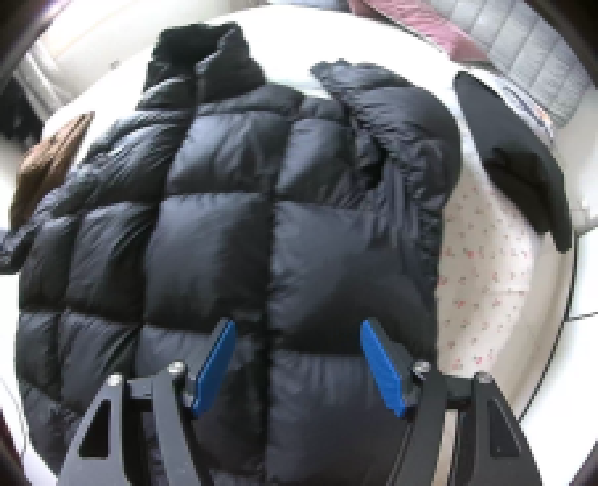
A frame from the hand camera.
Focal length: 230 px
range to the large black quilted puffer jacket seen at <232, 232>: 18.9 cm
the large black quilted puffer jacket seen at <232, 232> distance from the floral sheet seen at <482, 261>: 31.8 cm
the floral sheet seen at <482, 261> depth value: 24.6 cm
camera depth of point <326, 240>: 18.7 cm
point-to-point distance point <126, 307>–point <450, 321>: 36.3 cm
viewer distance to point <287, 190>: 21.0 cm
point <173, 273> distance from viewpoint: 17.6 cm
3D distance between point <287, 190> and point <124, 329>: 21.7 cm
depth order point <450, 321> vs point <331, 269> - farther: point <450, 321>
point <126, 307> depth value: 18.0 cm
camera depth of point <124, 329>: 17.5 cm
